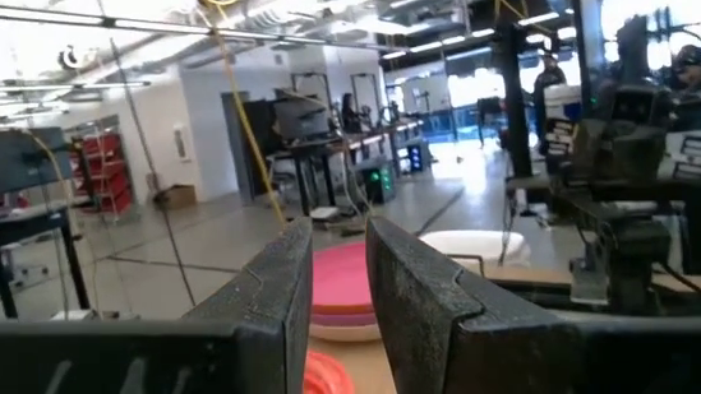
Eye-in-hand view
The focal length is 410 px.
**Are my finger tips less than 60 cm off from the orange plate at (327, 372)?**
Yes.

**In the approach direction, what's the distance between the fingertips and the red plate at (339, 287)? A rough figure will do.**
Around 34 cm to go.

